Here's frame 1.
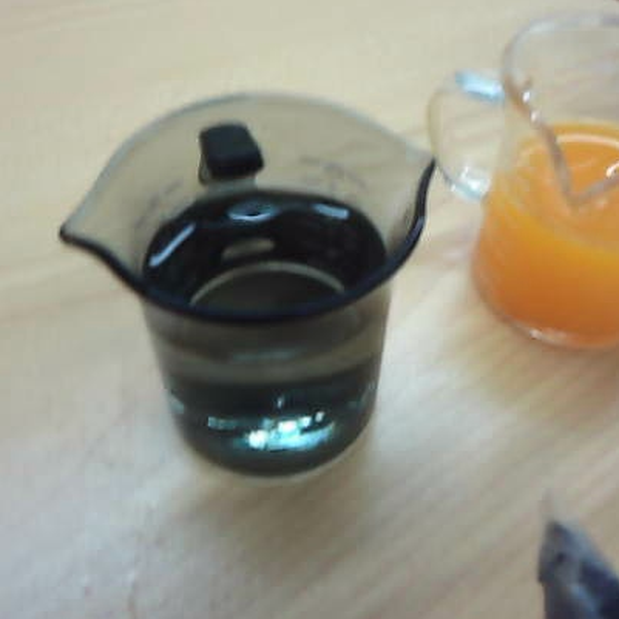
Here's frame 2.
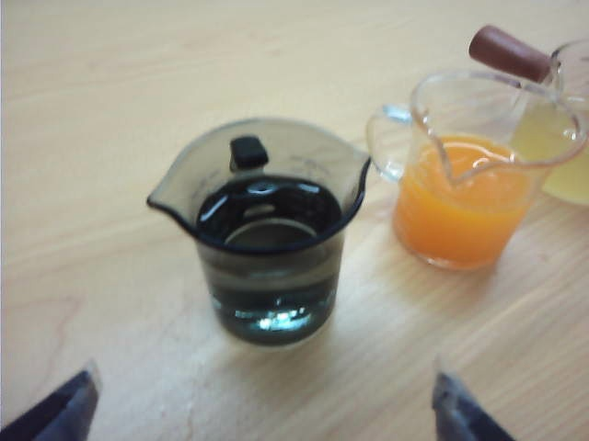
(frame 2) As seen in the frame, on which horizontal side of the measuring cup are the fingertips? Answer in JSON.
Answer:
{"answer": "left"}
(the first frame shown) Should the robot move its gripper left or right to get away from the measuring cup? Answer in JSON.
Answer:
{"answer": "left"}
